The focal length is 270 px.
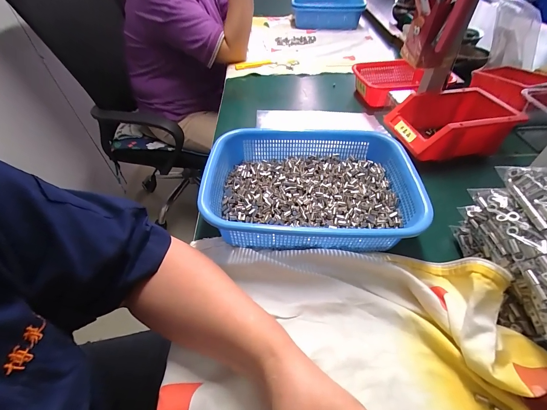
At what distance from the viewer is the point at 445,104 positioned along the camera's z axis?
528mm

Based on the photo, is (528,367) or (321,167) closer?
(528,367)

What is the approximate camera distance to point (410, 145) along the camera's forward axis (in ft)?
1.55

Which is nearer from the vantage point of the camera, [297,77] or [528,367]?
[528,367]

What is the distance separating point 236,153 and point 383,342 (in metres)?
0.34

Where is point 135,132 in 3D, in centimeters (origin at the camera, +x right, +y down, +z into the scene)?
(-56.8, -29.8, 109.2)

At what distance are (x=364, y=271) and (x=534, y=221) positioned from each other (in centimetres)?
17.3

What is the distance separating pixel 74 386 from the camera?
8.23 inches

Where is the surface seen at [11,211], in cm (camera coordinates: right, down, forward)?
(-17.1, 0.4, 17.3)

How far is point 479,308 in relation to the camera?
0.863ft

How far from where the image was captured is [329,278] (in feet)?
1.07

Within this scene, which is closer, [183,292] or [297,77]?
[183,292]

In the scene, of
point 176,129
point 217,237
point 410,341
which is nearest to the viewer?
point 410,341

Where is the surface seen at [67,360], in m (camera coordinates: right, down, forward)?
(-0.163, 0.122, 0.209)

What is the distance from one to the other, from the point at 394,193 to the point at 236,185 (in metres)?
0.23

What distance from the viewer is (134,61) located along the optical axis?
879 millimetres

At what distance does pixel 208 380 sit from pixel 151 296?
3.99 inches

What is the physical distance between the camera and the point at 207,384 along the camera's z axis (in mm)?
262

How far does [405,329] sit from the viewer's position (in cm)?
29.6

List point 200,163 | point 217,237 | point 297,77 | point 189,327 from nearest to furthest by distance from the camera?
point 189,327, point 217,237, point 297,77, point 200,163

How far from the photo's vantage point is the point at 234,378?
10.25 inches

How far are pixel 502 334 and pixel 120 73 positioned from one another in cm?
107.5

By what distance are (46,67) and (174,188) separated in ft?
2.23
